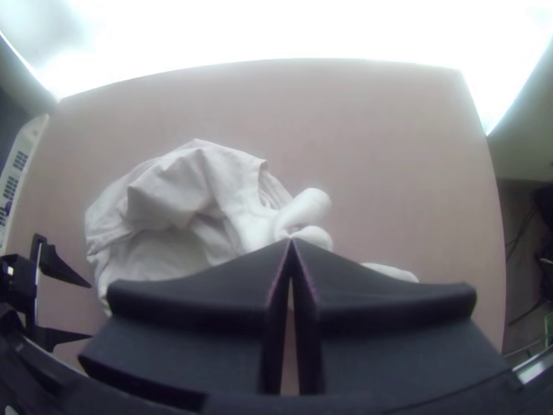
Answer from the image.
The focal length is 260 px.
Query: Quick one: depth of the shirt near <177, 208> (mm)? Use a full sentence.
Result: The distance from the camera to the shirt near <177, 208> is 316 mm.
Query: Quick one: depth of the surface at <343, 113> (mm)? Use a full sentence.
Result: The distance from the camera to the surface at <343, 113> is 402 mm.
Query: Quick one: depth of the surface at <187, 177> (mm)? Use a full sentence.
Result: The distance from the camera to the surface at <187, 177> is 314 mm.
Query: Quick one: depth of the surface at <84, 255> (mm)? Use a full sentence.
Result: The distance from the camera to the surface at <84, 255> is 413 mm.
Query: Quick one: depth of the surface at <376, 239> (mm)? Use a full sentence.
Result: The distance from the camera to the surface at <376, 239> is 329 mm.
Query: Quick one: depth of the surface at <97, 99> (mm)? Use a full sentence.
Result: The distance from the camera to the surface at <97, 99> is 581 mm.
